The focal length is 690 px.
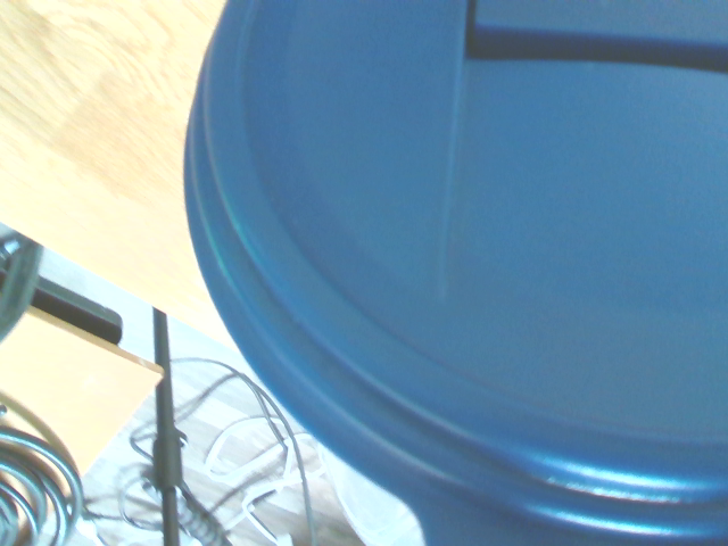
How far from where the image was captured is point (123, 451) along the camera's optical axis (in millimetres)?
1589

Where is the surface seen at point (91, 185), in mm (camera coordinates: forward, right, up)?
(368, -145, 43)

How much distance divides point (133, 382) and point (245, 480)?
3.917 feet

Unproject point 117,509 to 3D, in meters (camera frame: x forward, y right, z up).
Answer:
(1.676, -0.596, -0.584)

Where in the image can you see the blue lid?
(478, 228)

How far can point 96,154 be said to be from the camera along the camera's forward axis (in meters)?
0.360

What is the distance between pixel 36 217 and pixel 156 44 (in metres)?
0.113

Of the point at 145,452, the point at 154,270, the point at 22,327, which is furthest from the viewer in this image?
the point at 145,452

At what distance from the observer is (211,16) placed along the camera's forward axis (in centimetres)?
34.0

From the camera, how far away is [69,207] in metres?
0.371

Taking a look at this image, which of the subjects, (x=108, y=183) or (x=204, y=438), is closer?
(x=108, y=183)

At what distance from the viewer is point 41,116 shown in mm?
345

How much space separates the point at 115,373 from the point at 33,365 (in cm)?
6.3

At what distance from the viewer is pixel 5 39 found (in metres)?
0.324

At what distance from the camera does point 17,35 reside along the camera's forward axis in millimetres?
324

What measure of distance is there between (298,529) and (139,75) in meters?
1.725

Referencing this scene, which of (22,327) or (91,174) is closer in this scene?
(91,174)

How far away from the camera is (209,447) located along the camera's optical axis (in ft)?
5.285
